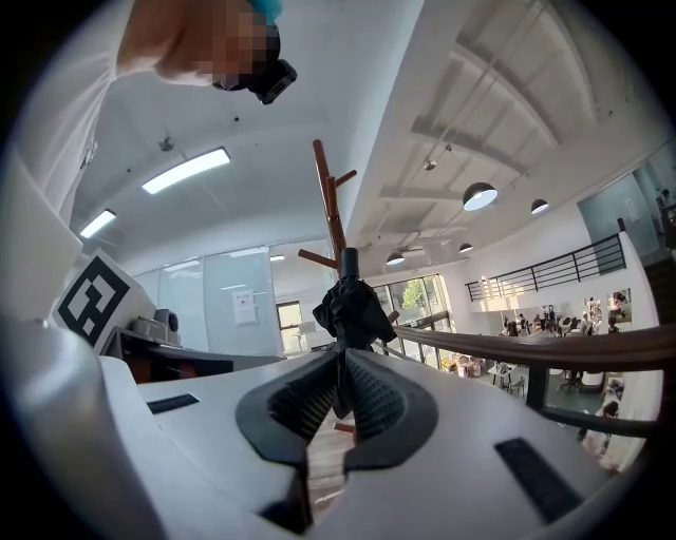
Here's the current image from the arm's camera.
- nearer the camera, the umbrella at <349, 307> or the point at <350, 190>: umbrella at <349, 307>
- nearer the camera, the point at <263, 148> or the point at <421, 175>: point at <263, 148>
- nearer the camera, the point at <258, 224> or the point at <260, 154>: point at <260, 154>
